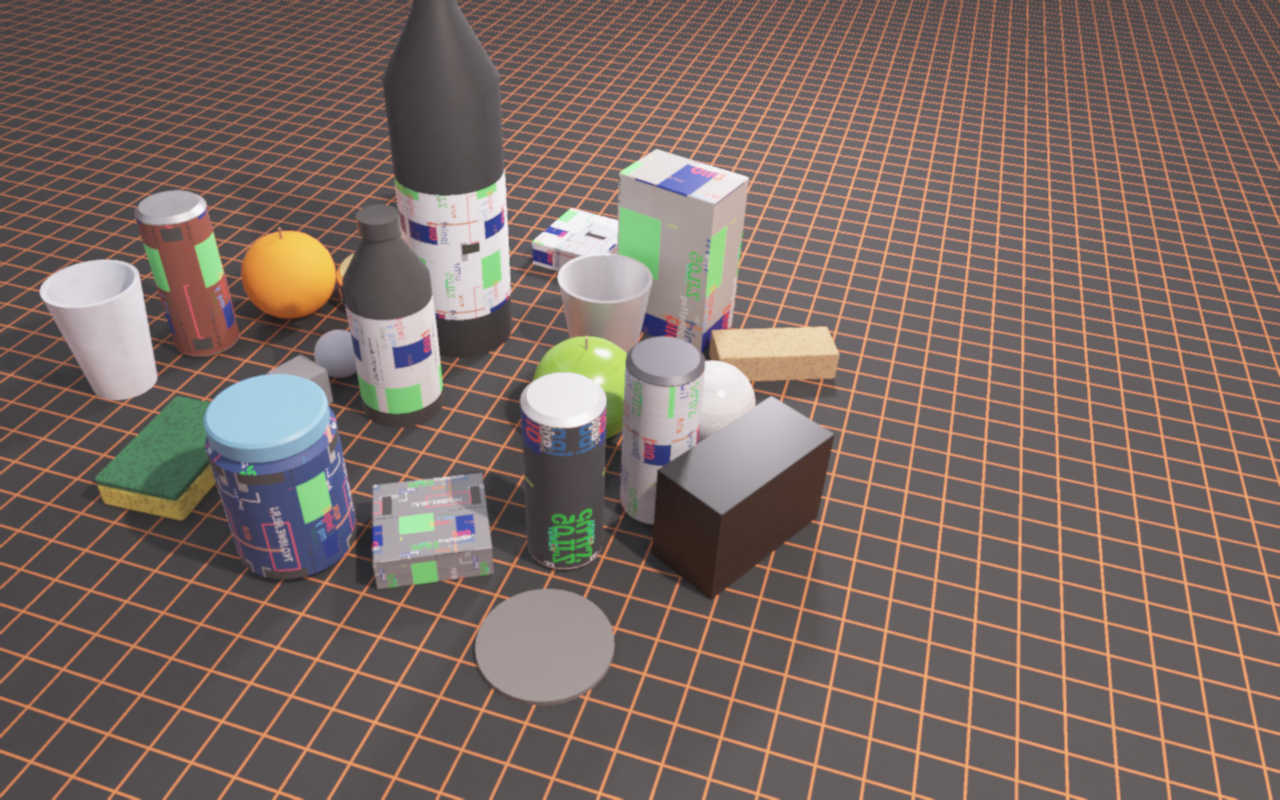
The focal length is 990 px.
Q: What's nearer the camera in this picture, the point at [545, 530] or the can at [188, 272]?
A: the point at [545, 530]
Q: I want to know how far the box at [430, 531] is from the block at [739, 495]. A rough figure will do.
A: 0.21 m
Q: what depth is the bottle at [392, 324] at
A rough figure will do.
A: 0.73 m
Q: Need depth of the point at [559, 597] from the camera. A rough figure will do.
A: 0.65 m
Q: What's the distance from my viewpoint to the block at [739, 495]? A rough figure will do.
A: 0.63 m
